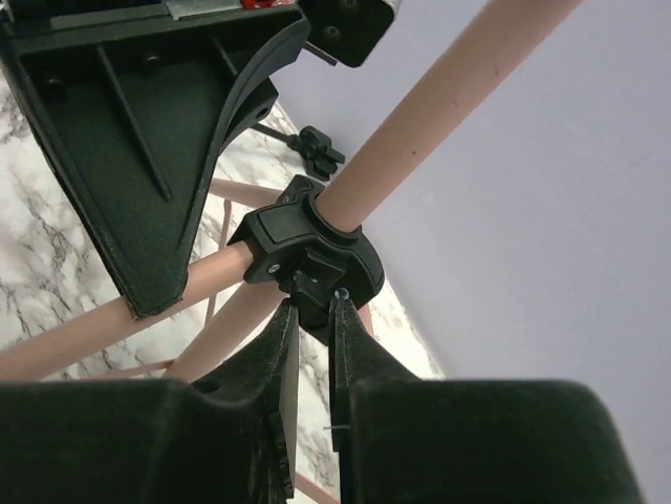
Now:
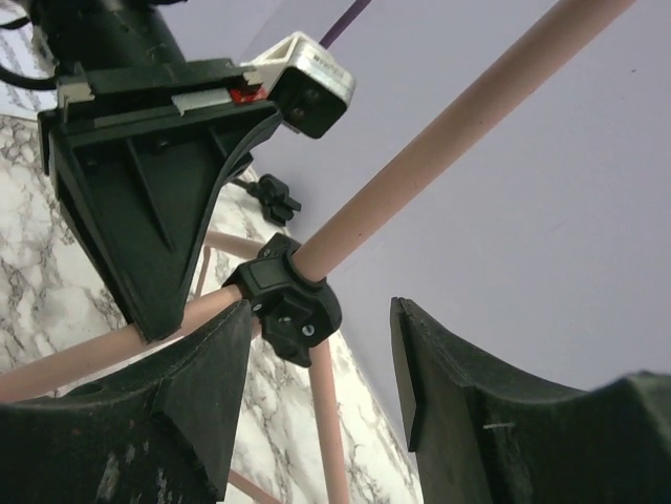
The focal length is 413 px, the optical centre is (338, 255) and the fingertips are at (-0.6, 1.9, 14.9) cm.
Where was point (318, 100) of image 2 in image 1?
[357, 9]
